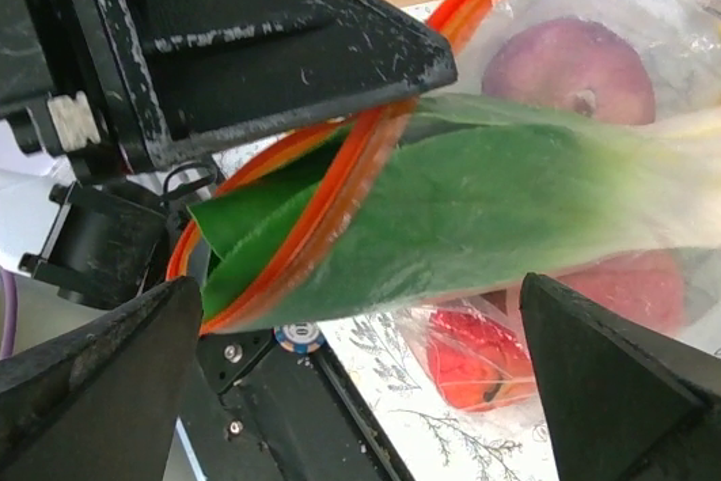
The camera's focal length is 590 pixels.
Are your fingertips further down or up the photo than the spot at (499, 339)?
Up.

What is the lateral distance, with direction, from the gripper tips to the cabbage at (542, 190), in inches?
2.1 inches to the right.

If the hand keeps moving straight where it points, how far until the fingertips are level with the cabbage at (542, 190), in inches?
1.3 inches.

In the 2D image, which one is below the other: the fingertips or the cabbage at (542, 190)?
The fingertips.

